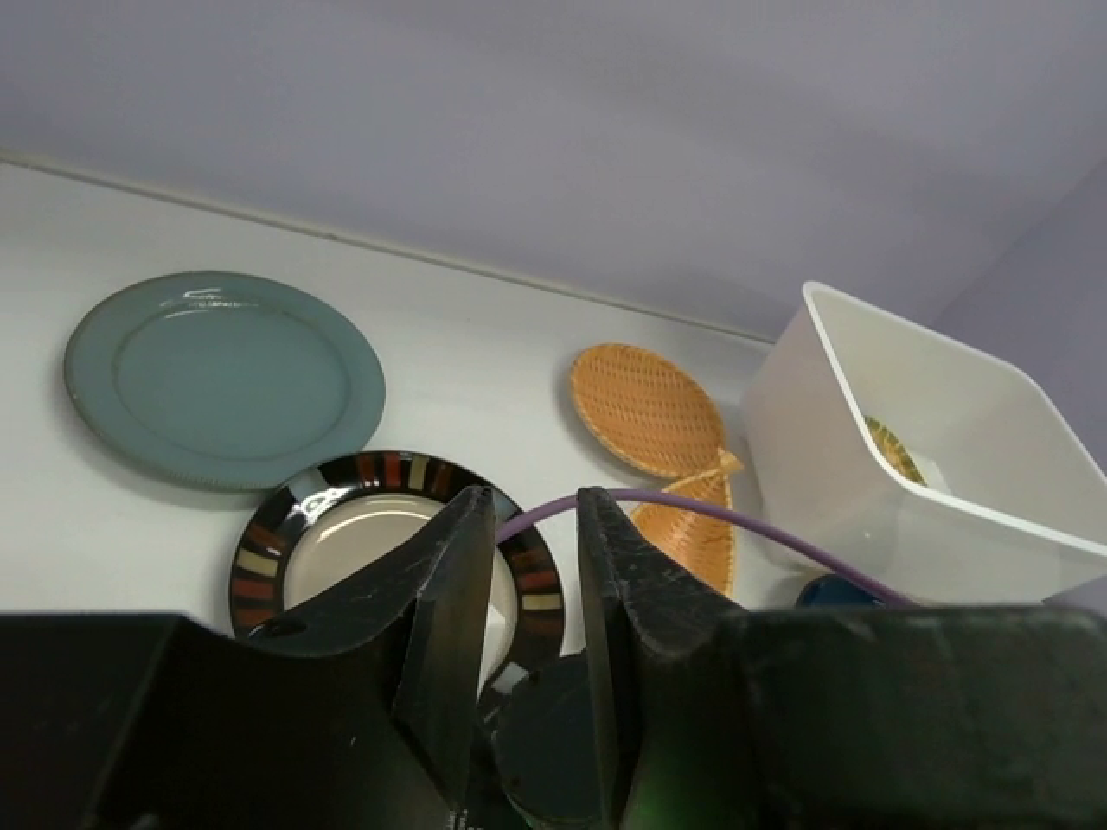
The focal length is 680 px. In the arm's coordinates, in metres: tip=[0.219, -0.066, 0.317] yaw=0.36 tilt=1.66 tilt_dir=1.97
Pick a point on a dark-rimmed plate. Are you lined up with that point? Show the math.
Dark-rimmed plate: pixel (390, 517)
Spot straight below the gripper: (324, 826)
Error right in the picture ≈ 0.002 m
Error up in the picture ≈ 0.202 m
Picture right, in the arm's axes = (cos(yaw), sin(yaw)) = (cos(0.36), sin(0.36)) = (0.936, 0.352)
Picture up, in the arm's axes = (-sin(yaw), cos(yaw)) = (-0.352, 0.936)
Move = error right × picture right + error up × picture up = 0.002 × (0.936, 0.352) + 0.202 × (-0.352, 0.936) = (-0.069, 0.190) m
Target = tip + move = (0.219, -0.066) + (-0.069, 0.190) = (0.150, 0.124) m
Distance to move = √((-0.069)² + 0.190²) = 0.202 m
Lined up (within 0.02 m)? 0.202 ≥ 0.02, so no
